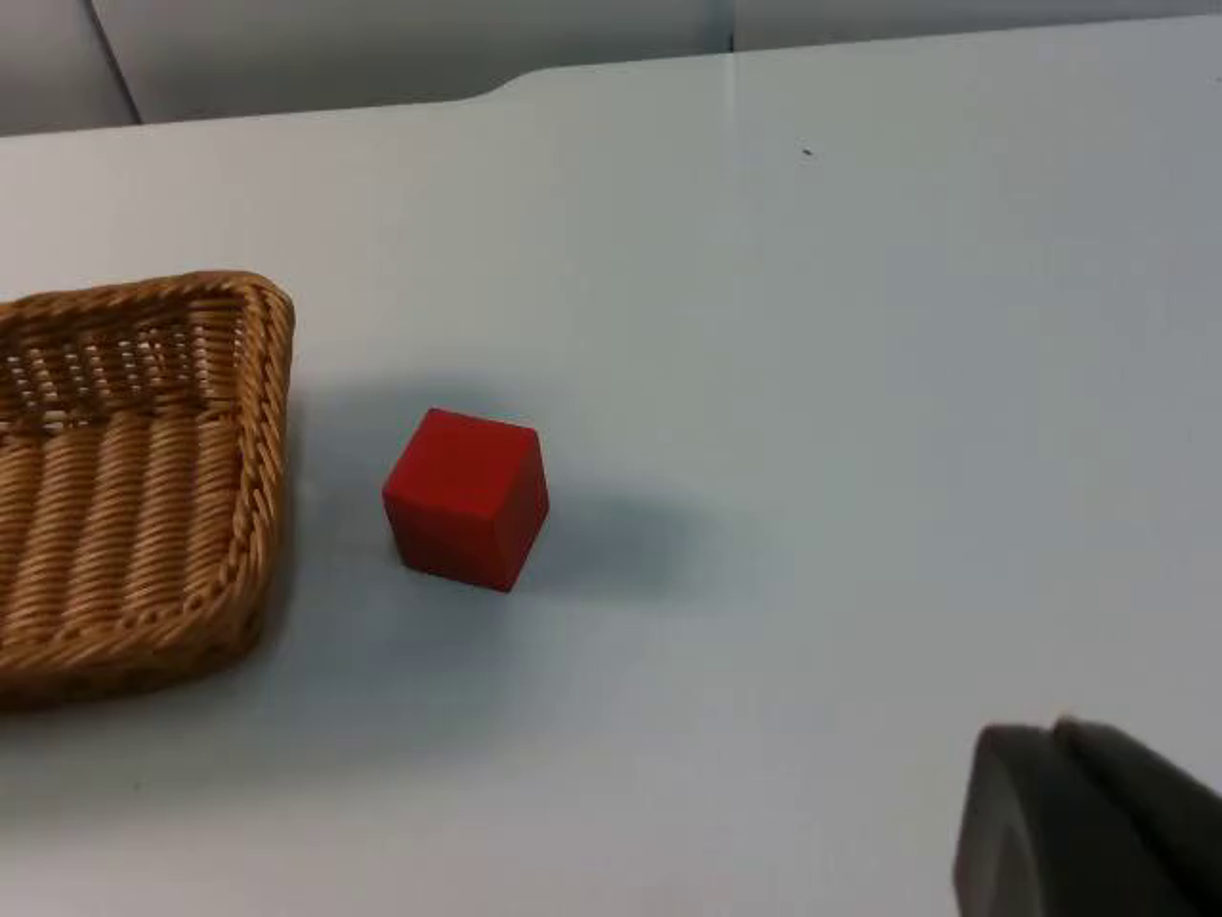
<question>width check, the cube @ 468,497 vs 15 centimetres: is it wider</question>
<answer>No.</answer>
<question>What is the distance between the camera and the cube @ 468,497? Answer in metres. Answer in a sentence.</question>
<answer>The estimated depth of the cube @ 468,497 from the camera is 0.456 metres.</answer>
